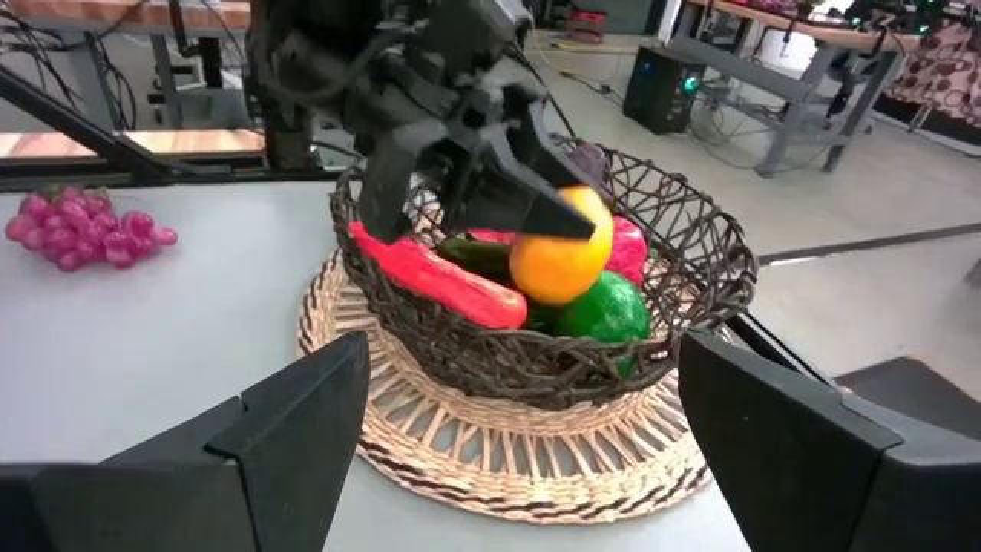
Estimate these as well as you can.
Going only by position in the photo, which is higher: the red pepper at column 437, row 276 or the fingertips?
The red pepper at column 437, row 276.
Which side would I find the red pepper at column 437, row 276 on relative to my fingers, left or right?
Left.
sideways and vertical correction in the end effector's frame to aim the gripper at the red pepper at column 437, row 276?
Left by 44 mm and down by 65 mm.
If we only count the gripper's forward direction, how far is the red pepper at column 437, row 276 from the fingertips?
Approx. 215 mm.
